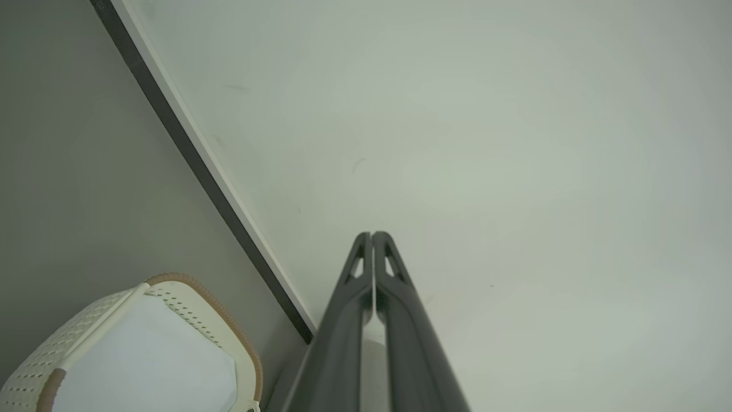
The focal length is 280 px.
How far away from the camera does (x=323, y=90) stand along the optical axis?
515 millimetres

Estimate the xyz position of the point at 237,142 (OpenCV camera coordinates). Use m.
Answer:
(-0.275, -0.162, 0.590)

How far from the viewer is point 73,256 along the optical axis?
15.39 inches

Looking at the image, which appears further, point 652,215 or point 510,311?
point 510,311

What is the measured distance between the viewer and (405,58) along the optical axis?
473 millimetres

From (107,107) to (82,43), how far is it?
0.11 metres

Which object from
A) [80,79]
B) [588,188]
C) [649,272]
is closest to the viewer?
[80,79]

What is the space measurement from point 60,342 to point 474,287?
2.511ft

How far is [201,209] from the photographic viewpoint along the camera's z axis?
0.64 metres

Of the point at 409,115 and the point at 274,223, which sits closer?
the point at 409,115

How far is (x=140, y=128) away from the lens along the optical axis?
0.53m

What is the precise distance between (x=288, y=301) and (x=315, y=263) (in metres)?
0.18

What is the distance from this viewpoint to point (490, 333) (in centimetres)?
80.6

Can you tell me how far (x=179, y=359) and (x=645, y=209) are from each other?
929 mm

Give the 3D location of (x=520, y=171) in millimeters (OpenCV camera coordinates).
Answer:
(309, -94, 553)

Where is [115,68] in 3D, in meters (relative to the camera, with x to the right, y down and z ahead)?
(-0.474, -0.283, 0.499)

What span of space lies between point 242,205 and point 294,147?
211mm

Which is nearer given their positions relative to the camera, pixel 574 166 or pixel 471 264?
pixel 574 166

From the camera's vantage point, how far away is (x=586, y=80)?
45.8 cm

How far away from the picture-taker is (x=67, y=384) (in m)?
0.31

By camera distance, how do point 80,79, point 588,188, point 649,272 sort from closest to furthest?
point 80,79
point 588,188
point 649,272

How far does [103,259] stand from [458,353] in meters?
0.91

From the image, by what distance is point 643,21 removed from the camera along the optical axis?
1.325 feet
